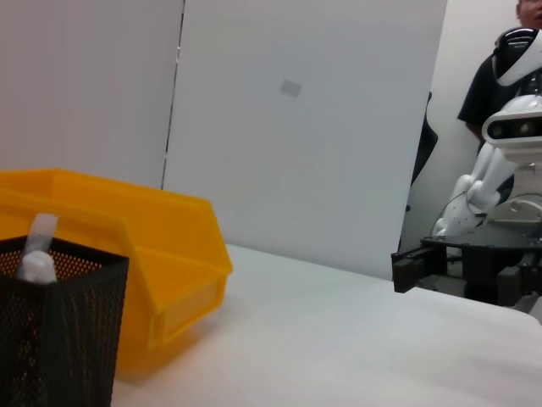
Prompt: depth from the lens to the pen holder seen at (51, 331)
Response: Approximately 260 mm.

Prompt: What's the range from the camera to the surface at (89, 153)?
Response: Approximately 692 mm.

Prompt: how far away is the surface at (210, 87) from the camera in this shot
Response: Approximately 847 mm.

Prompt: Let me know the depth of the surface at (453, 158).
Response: Approximately 2450 mm.

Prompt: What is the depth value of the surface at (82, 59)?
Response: Approximately 647 mm.

